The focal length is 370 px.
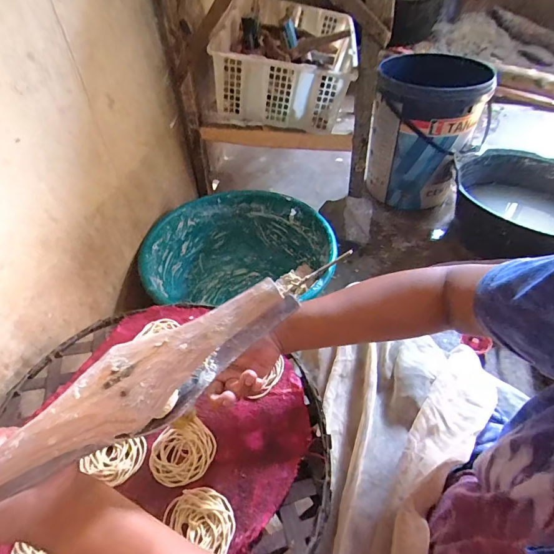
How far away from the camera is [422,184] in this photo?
3.764ft

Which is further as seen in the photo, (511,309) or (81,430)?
(511,309)

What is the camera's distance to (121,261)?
78.6 cm

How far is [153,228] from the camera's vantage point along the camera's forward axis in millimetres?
907

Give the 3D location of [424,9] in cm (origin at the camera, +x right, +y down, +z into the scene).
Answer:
(71.8, -130.2, 181.0)

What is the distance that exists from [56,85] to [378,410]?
27.75 inches

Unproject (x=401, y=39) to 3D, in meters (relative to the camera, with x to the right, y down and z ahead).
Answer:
(0.691, -1.319, 2.064)

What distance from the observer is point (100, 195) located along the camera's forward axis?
2.329 ft

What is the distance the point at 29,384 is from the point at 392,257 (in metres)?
0.870

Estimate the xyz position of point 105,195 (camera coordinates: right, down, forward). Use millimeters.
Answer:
(-333, -158, 723)

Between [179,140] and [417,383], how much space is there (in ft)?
2.942

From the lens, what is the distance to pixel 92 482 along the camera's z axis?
0.332 metres

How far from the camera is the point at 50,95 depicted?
57.8 centimetres

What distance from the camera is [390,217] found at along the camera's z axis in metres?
1.159

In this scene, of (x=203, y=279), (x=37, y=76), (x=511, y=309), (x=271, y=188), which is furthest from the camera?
(x=271, y=188)

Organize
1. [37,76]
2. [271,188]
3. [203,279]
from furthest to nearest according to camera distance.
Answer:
[271,188]
[203,279]
[37,76]

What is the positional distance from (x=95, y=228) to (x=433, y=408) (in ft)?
2.125

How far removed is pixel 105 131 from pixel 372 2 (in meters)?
0.652

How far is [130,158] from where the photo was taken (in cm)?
79.9

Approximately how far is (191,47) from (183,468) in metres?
0.937

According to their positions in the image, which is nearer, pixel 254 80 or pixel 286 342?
pixel 286 342

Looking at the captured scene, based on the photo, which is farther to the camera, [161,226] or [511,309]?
[161,226]

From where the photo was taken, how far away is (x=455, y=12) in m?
2.043
